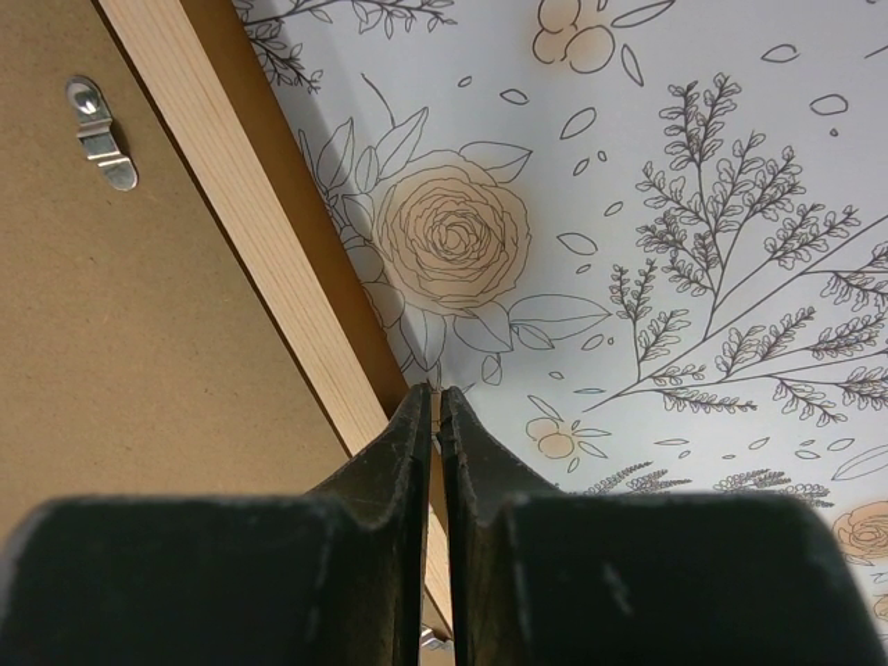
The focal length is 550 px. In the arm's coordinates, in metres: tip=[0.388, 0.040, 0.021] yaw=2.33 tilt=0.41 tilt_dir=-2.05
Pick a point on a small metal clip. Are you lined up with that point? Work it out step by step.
Small metal clip: at (93, 117)
Going straight down, the gripper lands at: (438, 380)
Error right in the picture: about -0.075 m
Error up in the picture: about 0.072 m
Picture right, in the arm's axes = (cos(yaw), sin(yaw)) = (cos(2.33), sin(2.33)) = (-0.688, 0.725)
Picture up, in the arm's axes = (-sin(yaw), cos(yaw)) = (-0.725, -0.688)
Move = error right * picture right + error up * picture up = -0.075 * (-0.688, 0.725) + 0.072 * (-0.725, -0.688) = (-0.001, -0.104) m
Goal = tip + move = (0.388, 0.040) + (-0.001, -0.104) = (0.387, -0.064) m
Distance to move = sqrt((-0.001)^2 + (-0.104)^2) = 0.104 m
Lined up (within 0.02 m)? 0.104 >= 0.02, so no
